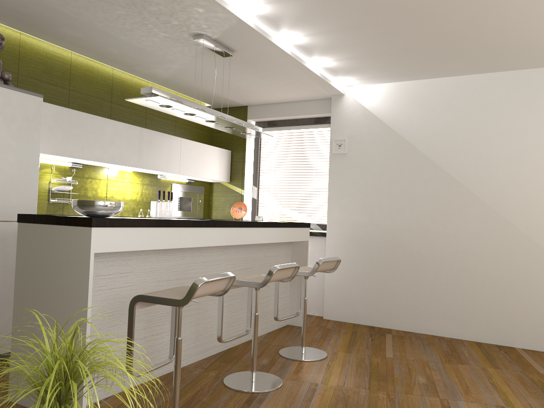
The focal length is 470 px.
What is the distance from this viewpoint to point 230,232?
378 centimetres

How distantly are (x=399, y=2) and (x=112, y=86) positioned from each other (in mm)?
3087

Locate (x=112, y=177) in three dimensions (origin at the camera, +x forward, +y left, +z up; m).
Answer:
(5.04, 1.71, 0.29)

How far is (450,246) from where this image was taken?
16.2 feet

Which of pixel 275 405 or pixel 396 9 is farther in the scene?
pixel 396 9

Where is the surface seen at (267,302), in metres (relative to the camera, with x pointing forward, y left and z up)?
(4.78, 0.05, -1.00)

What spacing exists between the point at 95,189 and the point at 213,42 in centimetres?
199

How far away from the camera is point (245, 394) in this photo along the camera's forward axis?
310cm

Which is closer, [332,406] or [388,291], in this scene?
[332,406]

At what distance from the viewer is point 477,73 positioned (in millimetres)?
4880

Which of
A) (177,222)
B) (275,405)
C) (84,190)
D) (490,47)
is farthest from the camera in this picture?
(84,190)

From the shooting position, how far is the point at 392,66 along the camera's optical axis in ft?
15.6

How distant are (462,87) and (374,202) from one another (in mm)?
1527

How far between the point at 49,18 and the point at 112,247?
2.14m

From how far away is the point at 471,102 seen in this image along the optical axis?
491cm

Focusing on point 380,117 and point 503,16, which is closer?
point 503,16

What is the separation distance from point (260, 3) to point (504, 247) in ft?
10.9

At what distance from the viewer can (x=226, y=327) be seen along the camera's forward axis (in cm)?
413

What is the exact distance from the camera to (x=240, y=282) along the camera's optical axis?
3197 mm

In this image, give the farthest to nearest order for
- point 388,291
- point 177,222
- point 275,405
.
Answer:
point 388,291, point 177,222, point 275,405

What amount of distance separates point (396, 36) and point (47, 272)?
323 centimetres

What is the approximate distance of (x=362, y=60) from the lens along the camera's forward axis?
15.2 ft

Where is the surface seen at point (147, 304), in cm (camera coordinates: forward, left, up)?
(264, 69, -56)
